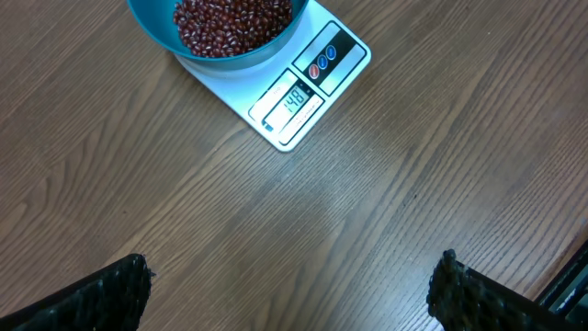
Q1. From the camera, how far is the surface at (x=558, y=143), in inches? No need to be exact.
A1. Approximately 13 in.

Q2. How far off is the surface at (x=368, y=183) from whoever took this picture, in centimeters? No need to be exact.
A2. Approximately 33 cm.

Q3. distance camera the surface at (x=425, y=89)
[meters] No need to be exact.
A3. Approximately 0.34 m.

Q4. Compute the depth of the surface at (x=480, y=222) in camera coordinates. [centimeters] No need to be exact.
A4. Approximately 32 cm.

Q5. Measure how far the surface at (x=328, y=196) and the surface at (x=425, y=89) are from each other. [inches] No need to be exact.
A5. Approximately 7 in.

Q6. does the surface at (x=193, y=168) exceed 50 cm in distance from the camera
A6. No.

